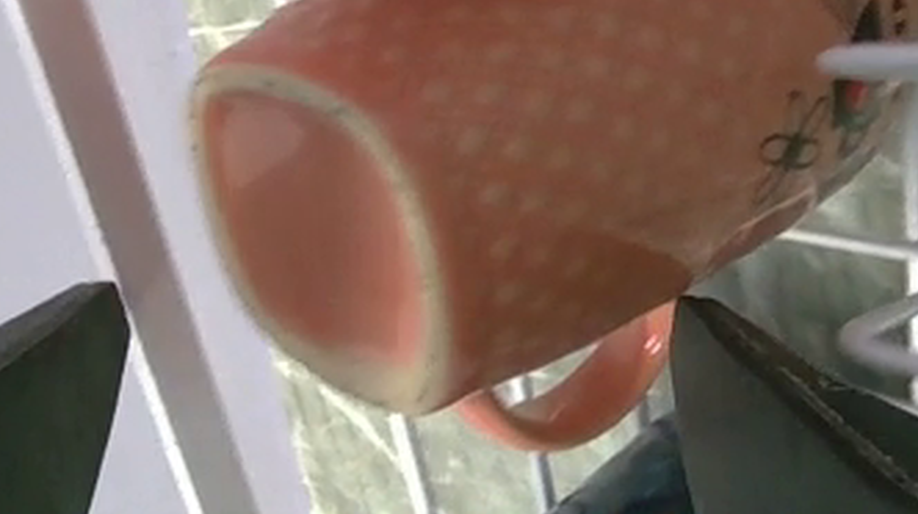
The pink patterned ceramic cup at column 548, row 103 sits 4.6 centimetres from the gripper's fingertips.
